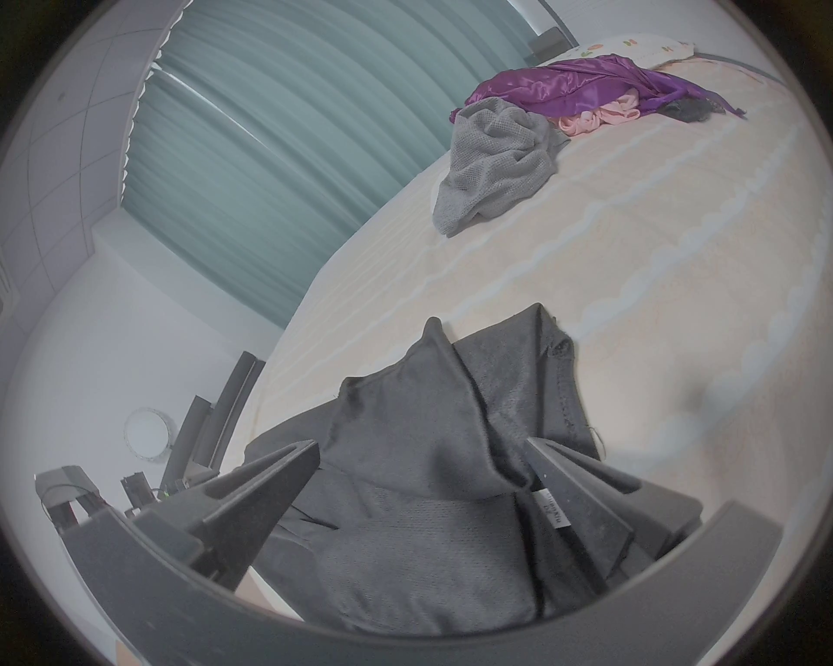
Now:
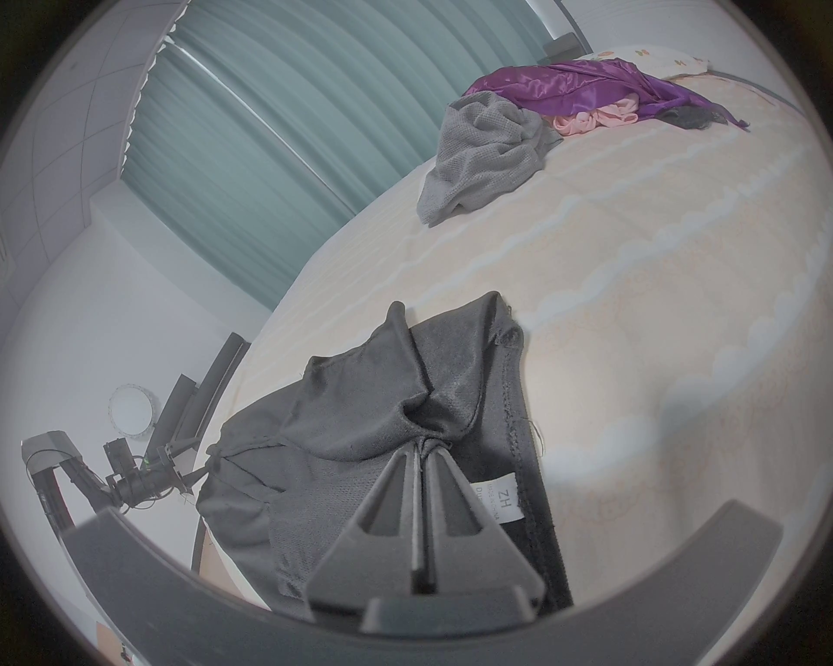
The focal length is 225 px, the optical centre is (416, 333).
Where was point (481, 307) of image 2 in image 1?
[530, 321]
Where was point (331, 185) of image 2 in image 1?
[332, 199]
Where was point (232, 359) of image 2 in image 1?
[245, 378]
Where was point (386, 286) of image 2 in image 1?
[413, 300]
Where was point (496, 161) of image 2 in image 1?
[513, 168]
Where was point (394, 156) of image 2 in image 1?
[393, 166]
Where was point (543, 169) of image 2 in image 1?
[557, 173]
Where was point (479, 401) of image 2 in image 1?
[538, 413]
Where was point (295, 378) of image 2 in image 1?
[325, 398]
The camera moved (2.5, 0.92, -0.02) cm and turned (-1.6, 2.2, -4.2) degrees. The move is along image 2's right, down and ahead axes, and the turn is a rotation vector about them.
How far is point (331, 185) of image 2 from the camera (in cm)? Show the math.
In image 1: (332, 199)
Lens distortion: too large to triangulate
Estimated depth ≈ 131.5 cm
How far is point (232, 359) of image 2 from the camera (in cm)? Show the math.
In image 1: (245, 378)
Lens distortion: too large to triangulate
Estimated depth ≈ 185.1 cm
